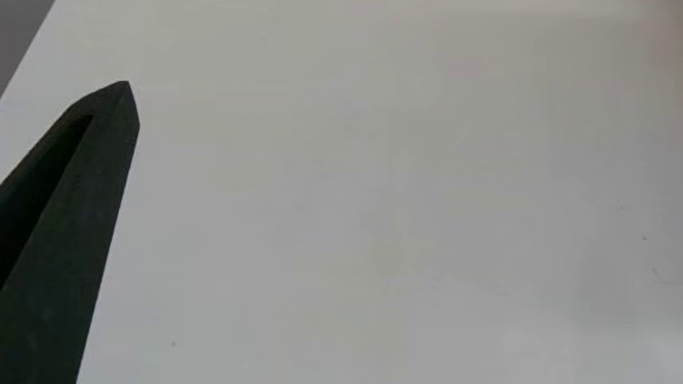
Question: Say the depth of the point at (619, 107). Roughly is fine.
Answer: I'd say 40 centimeters.

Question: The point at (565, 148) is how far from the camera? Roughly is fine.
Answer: The point at (565, 148) sits about 38 centimeters away.

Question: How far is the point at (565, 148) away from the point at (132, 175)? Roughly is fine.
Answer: Looks like 21 centimeters.

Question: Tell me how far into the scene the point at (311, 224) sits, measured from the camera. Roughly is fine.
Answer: Looks like 35 centimeters.

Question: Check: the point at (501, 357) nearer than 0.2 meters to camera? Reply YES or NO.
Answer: NO

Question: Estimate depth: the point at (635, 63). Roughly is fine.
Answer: Estimated at 42 centimeters.

